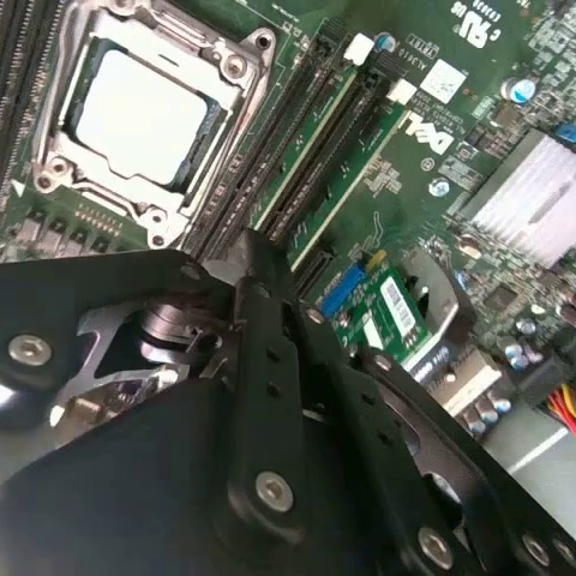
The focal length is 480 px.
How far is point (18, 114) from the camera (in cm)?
19.5
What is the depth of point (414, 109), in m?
0.185
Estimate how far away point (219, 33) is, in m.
0.173
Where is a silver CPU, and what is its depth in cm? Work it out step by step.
Position in the image: (142, 113)
Endpoints: (86, 93), (189, 152)
Apparent size = sqrt((189 - 86)^2 + (152 - 93)^2) = 119 px
True size ≈ 4.5 cm
Depth = focal length * true size / apparent size = 480 * 4.5 / 119 = 18.2 cm
